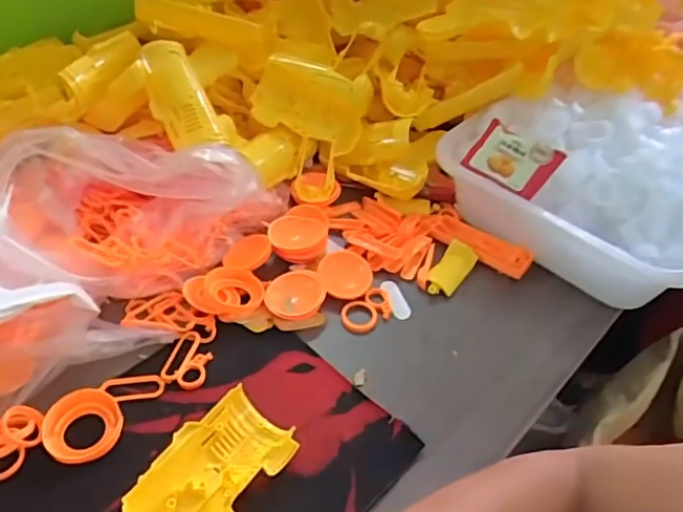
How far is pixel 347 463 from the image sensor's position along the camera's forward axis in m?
0.47

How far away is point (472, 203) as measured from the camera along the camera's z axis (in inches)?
24.86

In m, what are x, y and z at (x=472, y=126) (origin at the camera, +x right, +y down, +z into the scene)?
(0.153, -0.151, 0.682)

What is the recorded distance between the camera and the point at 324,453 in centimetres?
47.2

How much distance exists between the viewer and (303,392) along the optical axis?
20.12 inches

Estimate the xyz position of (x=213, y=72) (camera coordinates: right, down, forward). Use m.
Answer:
(-0.153, -0.218, 0.698)

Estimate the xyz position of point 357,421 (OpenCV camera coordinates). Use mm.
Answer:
(14, 138, 489)

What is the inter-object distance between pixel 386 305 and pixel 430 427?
0.453ft

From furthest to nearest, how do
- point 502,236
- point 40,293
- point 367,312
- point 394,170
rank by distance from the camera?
point 394,170 > point 502,236 > point 367,312 > point 40,293

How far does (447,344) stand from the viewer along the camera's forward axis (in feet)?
1.84

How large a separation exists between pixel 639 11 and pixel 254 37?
1.545ft

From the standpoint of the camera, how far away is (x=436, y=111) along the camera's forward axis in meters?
0.71

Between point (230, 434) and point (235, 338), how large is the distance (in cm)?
10.5

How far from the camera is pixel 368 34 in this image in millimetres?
757

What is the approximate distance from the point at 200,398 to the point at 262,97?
0.35m

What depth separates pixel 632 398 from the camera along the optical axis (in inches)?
32.56

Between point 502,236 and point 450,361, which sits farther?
point 502,236

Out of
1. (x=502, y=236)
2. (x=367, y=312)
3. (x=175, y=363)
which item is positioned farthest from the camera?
(x=502, y=236)

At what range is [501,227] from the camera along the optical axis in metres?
0.63

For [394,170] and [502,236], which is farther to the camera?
[394,170]

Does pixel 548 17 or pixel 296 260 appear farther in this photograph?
pixel 548 17

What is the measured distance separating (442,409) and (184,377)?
0.743 ft

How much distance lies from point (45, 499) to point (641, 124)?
2.291 feet
